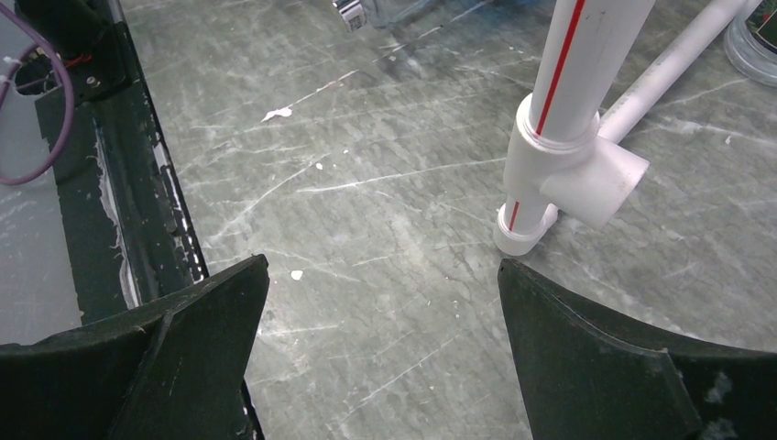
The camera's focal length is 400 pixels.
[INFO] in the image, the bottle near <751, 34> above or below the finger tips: Above
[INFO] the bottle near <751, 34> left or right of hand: Right
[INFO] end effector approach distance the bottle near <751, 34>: 25.1 centimeters
